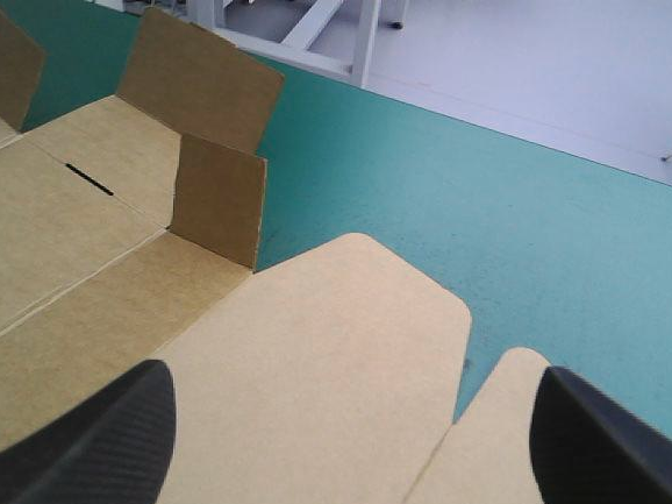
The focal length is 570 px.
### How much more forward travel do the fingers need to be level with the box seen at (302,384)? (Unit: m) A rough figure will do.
0.23

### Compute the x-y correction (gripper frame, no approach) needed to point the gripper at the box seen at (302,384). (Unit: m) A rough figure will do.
left 0.03, down 0.15

